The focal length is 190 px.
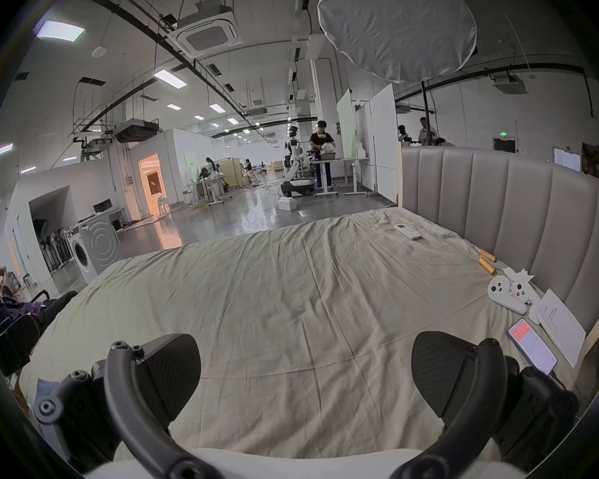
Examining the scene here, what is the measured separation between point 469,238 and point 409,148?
1.837 feet

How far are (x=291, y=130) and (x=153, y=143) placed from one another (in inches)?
217.06

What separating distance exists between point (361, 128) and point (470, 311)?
400.9 cm

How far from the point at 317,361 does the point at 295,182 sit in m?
3.923

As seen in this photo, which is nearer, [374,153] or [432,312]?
[432,312]

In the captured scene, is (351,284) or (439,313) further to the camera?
(351,284)

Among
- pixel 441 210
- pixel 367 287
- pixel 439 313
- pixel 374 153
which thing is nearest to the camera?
pixel 439 313

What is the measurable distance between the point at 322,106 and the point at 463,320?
6201 mm

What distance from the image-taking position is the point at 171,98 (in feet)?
15.450

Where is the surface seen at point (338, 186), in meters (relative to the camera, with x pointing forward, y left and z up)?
(4.706, -0.988, 1.356)

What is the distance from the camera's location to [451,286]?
0.387 m

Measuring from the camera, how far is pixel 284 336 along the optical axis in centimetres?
36.4

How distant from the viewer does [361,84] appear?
17.430 ft

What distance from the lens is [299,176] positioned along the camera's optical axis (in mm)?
4461

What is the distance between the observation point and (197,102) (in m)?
5.503

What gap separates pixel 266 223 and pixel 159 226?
11.411ft

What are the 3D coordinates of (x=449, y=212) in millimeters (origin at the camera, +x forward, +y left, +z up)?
(627, -613, 114)

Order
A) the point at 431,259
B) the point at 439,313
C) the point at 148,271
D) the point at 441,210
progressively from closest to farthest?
1. the point at 439,313
2. the point at 431,259
3. the point at 441,210
4. the point at 148,271

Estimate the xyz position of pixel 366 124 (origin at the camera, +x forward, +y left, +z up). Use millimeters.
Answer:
(3044, -1230, 2162)

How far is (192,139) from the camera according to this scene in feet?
20.494

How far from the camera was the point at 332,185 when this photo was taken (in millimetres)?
4818

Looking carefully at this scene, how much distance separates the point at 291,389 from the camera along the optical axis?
254 millimetres

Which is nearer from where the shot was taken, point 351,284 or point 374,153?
point 351,284
